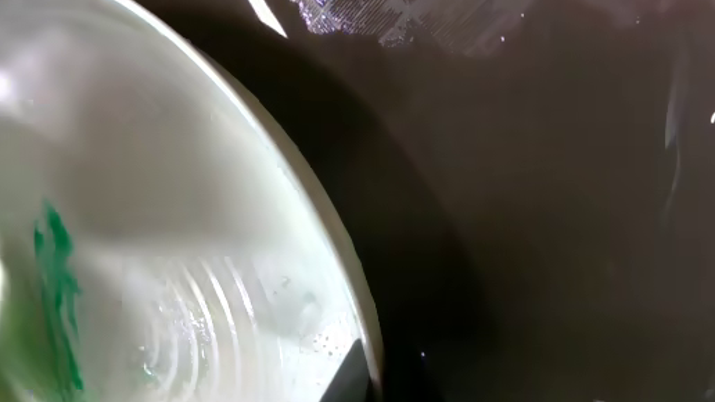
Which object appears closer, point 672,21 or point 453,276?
point 672,21

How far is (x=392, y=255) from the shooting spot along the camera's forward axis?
9.4 cm

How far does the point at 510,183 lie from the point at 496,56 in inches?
0.90

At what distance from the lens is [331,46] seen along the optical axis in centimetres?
9.0

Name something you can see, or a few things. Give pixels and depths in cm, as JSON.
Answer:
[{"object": "plate", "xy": [154, 182], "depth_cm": 11.3}]

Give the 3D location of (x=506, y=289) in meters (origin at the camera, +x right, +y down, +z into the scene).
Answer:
(0.029, 0.017, 0.085)

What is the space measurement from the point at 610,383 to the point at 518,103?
54mm

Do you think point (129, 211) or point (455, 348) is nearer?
point (455, 348)

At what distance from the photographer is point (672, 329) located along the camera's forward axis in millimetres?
74

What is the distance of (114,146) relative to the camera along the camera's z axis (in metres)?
0.12

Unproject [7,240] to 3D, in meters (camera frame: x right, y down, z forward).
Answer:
(-0.110, 0.012, 0.147)

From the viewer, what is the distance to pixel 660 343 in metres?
0.08

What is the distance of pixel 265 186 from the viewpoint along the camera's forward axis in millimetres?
98

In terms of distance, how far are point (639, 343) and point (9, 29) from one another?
6.42 inches

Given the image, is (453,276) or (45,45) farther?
(45,45)

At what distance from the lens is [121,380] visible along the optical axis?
134mm

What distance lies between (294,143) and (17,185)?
9.7 cm

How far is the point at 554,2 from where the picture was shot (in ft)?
0.23
